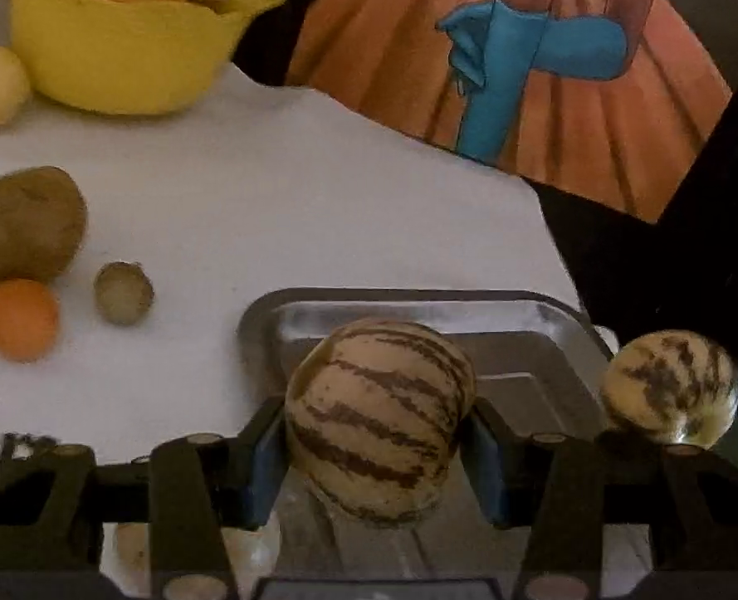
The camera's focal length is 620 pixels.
Distance from camera: which is greater, the brown-striped melon seen at (379, 427) or the yellow bowl seen at (122, 54)?
The yellow bowl.
Please estimate how far the spot at pixel (39, 84) lies from the small round fruit seen at (124, 292). (Unit: m)
Approximately 0.217 metres.
How far does the camera sit from the potato seen at (16, 228), in m?
Approximately 0.225 metres.
Find the distance between the small round fruit seen at (124, 292) and the camera. (Unit: m)
Approximately 0.253 metres.
Tell me how far into the scene the spot at pixel (226, 485) sits, measured from the camera. (Unit: m)
Approximately 0.103 metres.
